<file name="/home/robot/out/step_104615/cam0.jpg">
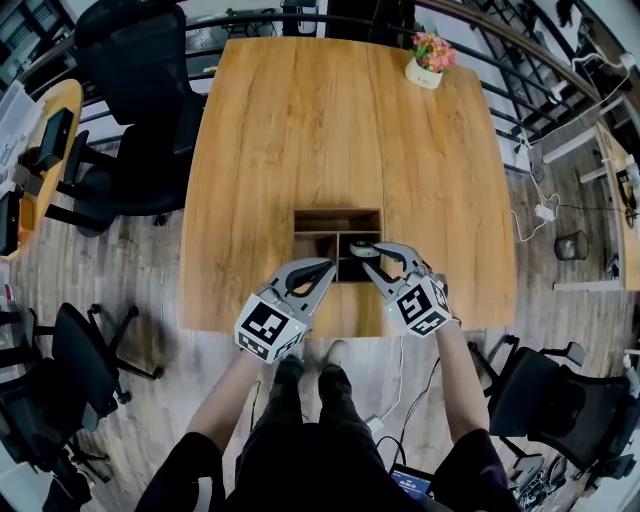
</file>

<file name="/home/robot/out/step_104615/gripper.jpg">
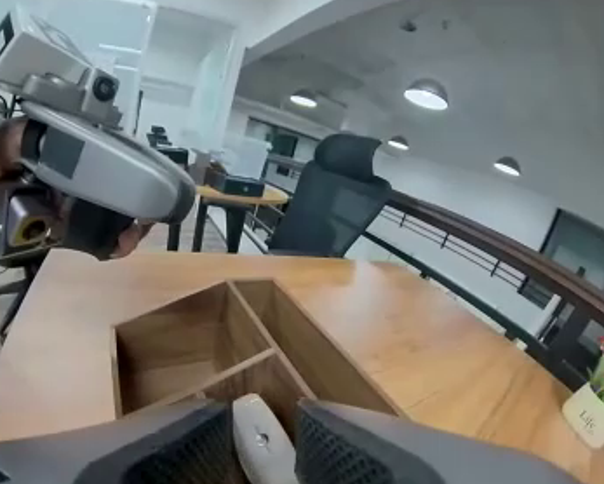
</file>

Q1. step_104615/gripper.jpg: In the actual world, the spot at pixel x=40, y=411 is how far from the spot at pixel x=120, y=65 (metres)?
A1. 3.80 m

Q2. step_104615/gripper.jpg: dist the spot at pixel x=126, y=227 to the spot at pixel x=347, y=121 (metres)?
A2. 6.88 m

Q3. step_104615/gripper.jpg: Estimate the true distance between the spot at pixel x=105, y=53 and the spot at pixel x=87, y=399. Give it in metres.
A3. 3.87 m

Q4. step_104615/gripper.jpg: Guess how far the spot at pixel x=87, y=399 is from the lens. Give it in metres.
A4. 0.20 m

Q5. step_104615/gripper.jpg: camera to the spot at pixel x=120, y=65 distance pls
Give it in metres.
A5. 2.46 m

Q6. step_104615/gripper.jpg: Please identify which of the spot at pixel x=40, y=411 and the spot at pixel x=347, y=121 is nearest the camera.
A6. the spot at pixel x=40, y=411

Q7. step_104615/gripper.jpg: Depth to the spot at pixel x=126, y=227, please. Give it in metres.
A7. 0.16 m

